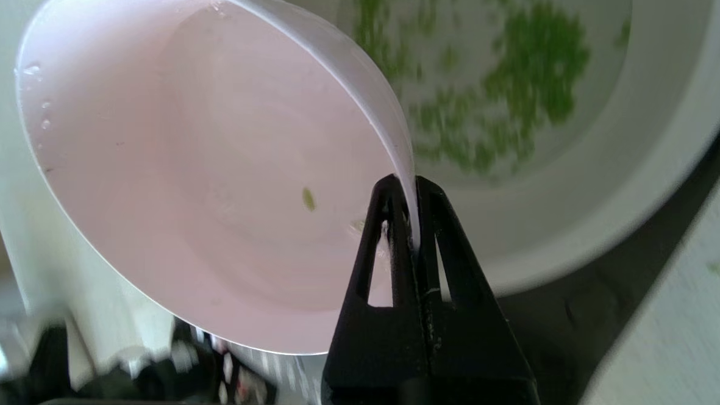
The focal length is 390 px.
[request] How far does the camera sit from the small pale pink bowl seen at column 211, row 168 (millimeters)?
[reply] 174 millimeters
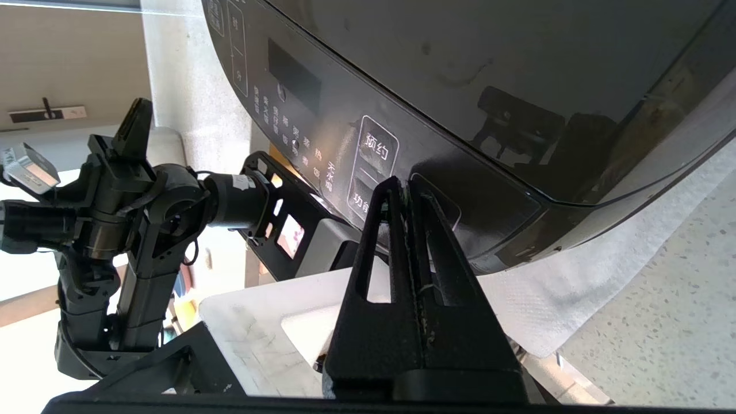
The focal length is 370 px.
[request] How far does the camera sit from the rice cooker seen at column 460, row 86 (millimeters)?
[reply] 101 millimeters
